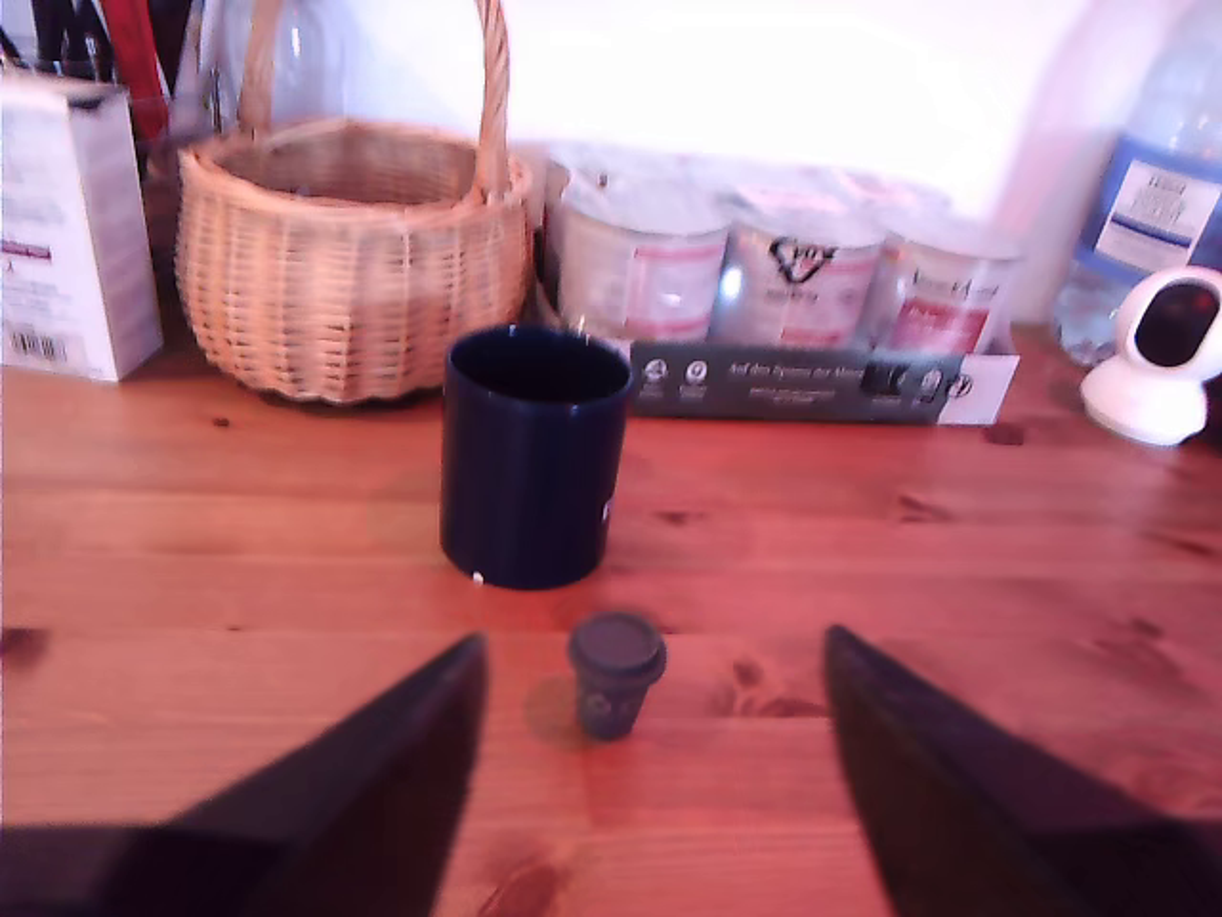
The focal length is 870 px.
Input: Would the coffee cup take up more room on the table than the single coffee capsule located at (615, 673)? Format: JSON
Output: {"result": "yes"}
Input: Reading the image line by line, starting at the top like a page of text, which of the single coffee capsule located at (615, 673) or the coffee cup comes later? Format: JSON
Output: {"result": "the single coffee capsule"}
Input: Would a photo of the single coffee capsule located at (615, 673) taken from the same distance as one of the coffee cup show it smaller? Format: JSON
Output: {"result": "yes"}
